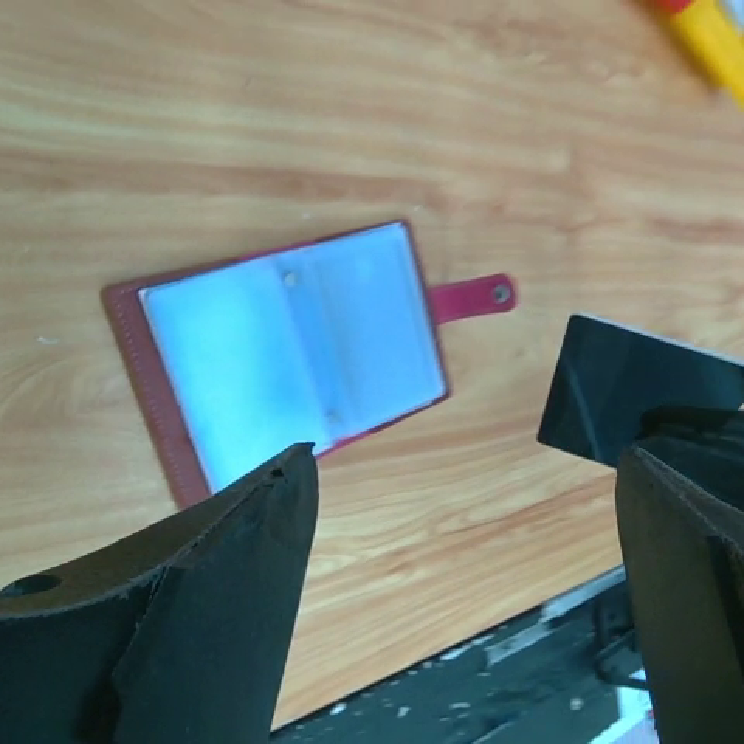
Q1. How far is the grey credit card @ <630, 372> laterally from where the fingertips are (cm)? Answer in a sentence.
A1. The arm's lateral step to align the jaws with the grey credit card @ <630, 372> is 5.0 cm right.

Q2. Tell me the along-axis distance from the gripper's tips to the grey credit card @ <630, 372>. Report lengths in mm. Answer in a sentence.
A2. Looking down the gripper's axis, the fingertips are behind the grey credit card @ <630, 372> by 50 mm.

